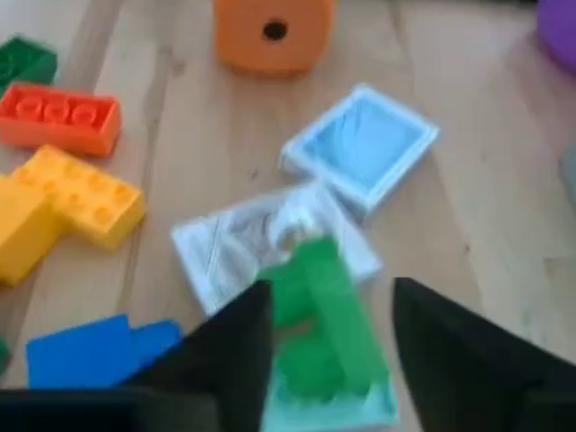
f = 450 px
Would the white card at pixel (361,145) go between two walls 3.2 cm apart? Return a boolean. False
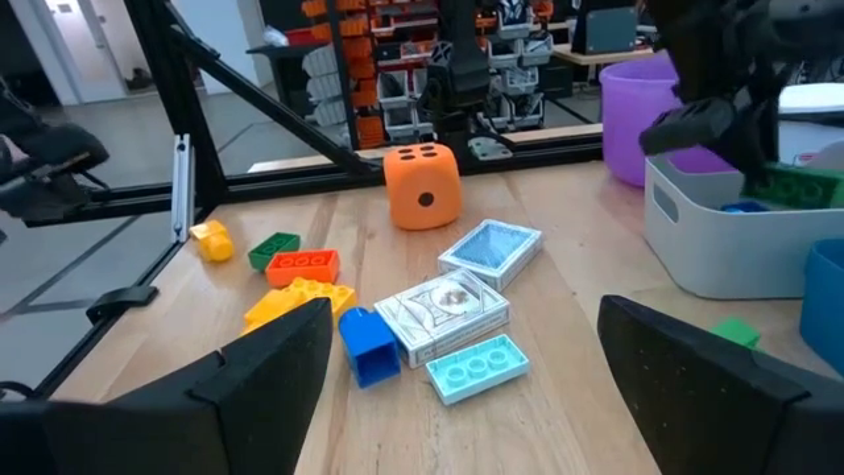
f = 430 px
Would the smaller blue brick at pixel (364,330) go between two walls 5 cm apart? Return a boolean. True
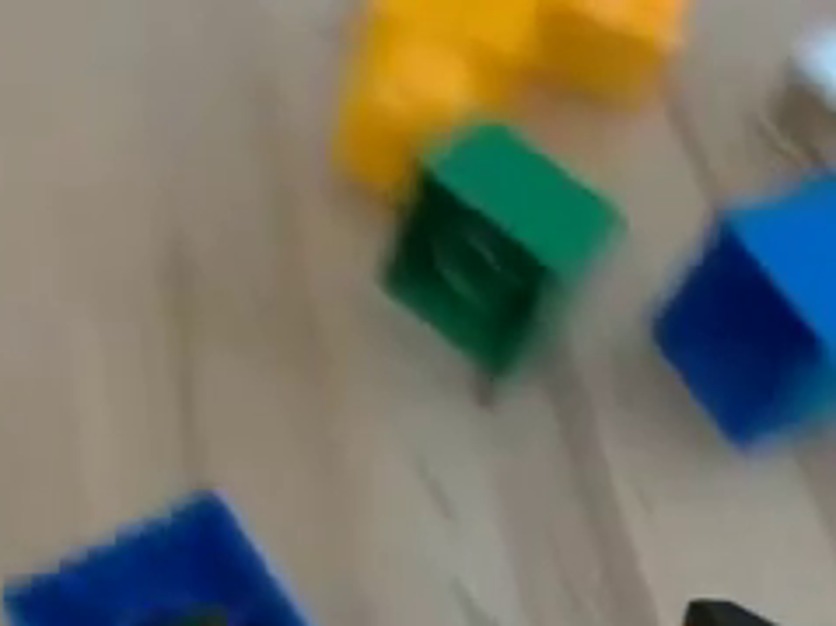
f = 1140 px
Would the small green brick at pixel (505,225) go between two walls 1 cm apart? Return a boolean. False
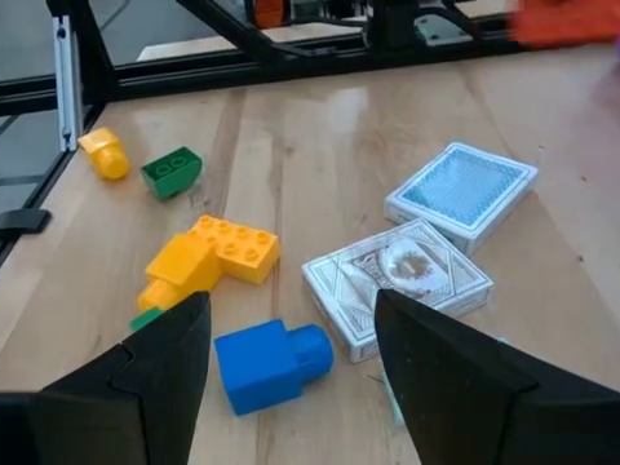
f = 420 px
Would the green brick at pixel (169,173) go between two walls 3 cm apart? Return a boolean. False
